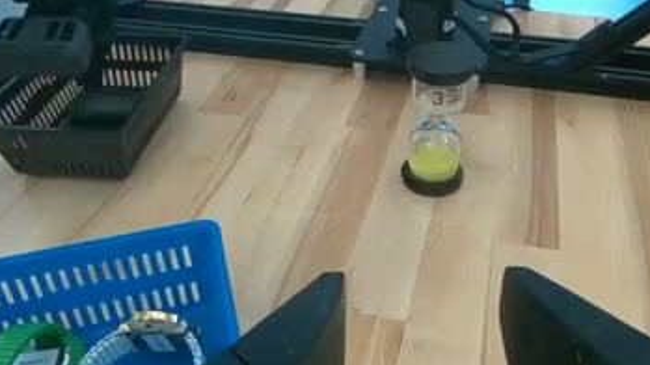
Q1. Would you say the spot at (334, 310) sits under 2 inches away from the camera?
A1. No.

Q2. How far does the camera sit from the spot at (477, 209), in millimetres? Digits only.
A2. 417

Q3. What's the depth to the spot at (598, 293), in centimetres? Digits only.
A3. 35.1

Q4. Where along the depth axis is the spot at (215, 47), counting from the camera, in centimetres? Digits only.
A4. 62.6

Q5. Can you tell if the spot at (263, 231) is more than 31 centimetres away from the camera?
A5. Yes.

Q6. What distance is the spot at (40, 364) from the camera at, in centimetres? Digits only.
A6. 31.5

